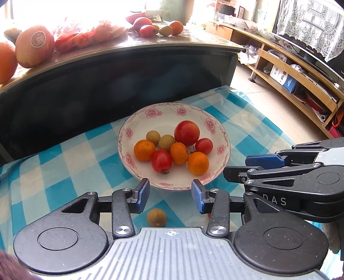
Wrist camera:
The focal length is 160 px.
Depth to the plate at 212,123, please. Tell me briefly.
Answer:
Maybe 29.1 cm.
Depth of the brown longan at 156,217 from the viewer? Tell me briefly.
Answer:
I'd estimate 18.5 cm.
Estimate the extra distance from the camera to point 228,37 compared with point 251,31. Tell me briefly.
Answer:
It's 18.0 cm farther away.
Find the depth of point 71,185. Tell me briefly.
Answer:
Approximately 21.6 cm.
